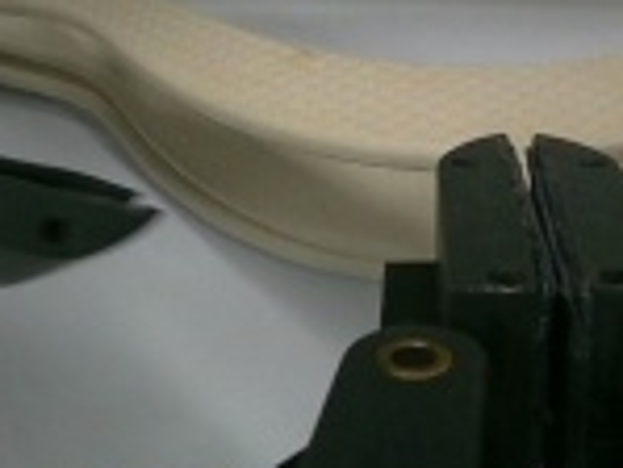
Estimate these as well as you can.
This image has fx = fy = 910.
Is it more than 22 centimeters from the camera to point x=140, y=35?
No

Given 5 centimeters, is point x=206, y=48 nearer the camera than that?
No

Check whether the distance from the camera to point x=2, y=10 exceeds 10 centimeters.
Yes

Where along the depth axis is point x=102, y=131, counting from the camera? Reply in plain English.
Roughly 17.9 centimeters from the viewpoint.

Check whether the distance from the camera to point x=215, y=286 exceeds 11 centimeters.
Yes

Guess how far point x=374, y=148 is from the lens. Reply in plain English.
Close to 10.6 centimeters.

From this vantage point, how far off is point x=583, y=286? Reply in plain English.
7.2 centimeters.

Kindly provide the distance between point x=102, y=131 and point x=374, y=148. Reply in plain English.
Close to 8.7 centimeters.

